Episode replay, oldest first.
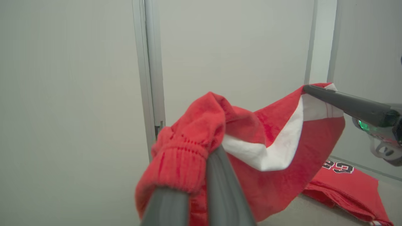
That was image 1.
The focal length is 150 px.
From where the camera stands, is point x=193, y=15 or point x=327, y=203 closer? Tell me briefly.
Looks like point x=327, y=203.
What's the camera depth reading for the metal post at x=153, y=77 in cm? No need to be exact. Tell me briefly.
Close to 46 cm.
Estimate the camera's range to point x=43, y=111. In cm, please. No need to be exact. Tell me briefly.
Looks like 33 cm.
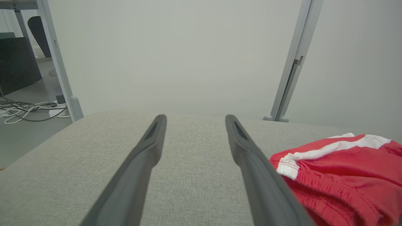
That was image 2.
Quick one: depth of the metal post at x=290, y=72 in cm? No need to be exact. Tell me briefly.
Maybe 63 cm.
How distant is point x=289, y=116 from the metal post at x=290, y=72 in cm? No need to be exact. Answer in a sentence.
That's roughly 21 cm.
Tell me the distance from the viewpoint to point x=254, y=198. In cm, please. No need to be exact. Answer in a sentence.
I'd say 6 cm.
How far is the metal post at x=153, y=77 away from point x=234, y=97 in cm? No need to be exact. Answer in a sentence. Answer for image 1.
My estimate is 36 cm.
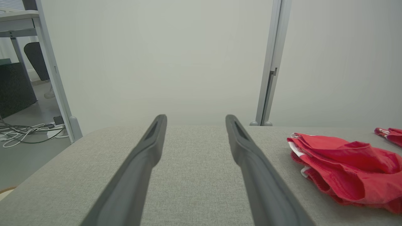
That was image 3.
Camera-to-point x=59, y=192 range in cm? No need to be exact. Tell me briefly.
Looks like 26 cm.
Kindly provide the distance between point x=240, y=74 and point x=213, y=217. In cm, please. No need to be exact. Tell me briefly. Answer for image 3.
Approximately 60 cm.
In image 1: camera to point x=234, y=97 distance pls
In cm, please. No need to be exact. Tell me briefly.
Roughly 67 cm.
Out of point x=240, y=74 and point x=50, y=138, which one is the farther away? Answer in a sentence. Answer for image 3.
Point x=50, y=138 is more distant.
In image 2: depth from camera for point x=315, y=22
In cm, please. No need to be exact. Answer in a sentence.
It's roughly 54 cm from the lens.
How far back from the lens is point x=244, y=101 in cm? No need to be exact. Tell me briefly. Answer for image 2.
Around 70 cm.
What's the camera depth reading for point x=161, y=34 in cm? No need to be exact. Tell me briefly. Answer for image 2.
Approximately 62 cm.
